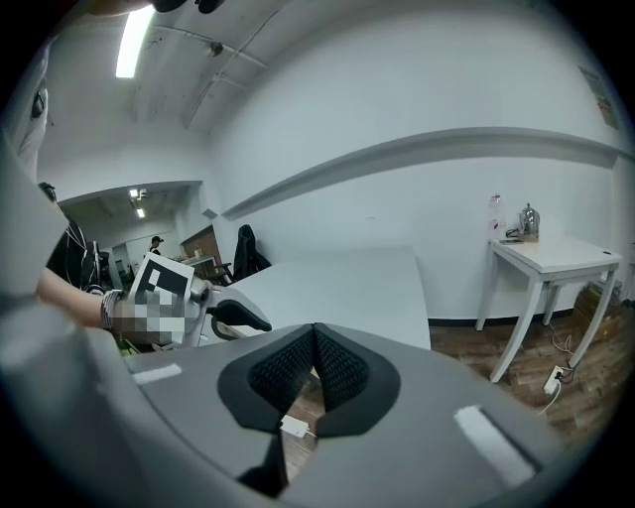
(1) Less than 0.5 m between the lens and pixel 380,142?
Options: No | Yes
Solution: No
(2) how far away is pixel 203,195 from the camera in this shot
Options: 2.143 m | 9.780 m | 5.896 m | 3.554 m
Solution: 2.143 m
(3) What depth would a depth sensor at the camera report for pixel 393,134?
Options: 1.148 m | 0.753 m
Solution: 0.753 m
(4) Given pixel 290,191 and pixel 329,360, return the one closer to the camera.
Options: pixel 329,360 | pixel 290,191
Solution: pixel 329,360
